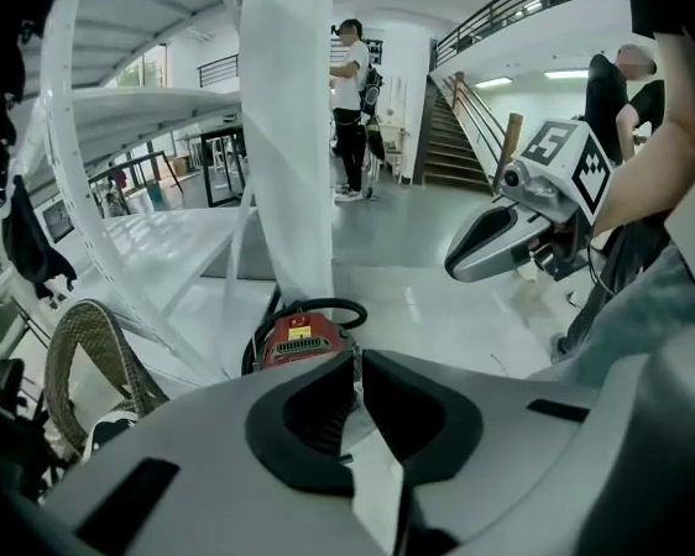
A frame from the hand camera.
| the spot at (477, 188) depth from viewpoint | 2.39 m |
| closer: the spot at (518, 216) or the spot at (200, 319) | the spot at (518, 216) |
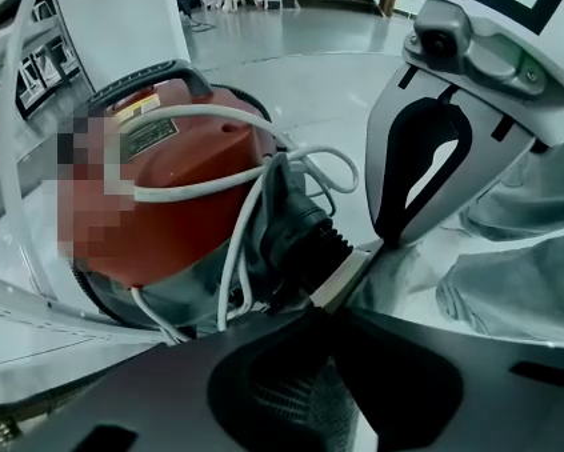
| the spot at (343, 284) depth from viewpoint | 0.11 m |
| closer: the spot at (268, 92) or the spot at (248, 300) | the spot at (248, 300) |
